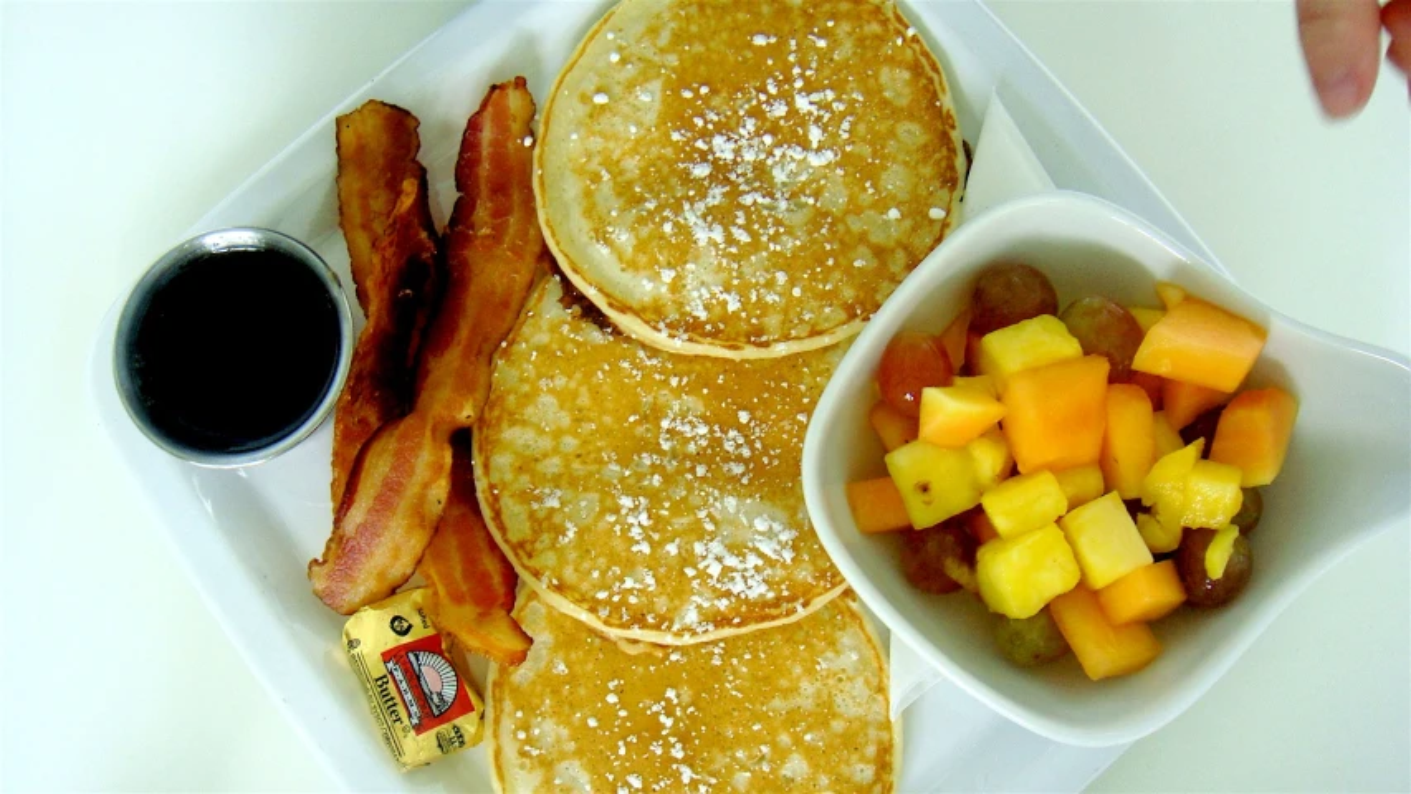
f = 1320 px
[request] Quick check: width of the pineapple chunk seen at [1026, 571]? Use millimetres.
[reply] 23 mm
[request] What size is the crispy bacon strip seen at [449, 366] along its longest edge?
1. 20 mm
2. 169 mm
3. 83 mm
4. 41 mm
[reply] 2
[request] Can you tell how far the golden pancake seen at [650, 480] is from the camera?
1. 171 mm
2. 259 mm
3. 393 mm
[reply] 3
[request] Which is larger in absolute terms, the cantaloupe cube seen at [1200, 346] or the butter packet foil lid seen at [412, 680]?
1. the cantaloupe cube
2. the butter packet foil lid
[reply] 2
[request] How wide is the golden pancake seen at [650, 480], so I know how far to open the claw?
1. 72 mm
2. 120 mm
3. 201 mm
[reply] 2
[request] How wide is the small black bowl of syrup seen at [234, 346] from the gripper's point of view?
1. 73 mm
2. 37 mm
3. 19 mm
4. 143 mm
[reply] 1
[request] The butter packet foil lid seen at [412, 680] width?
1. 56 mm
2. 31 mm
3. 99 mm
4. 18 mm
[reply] 2
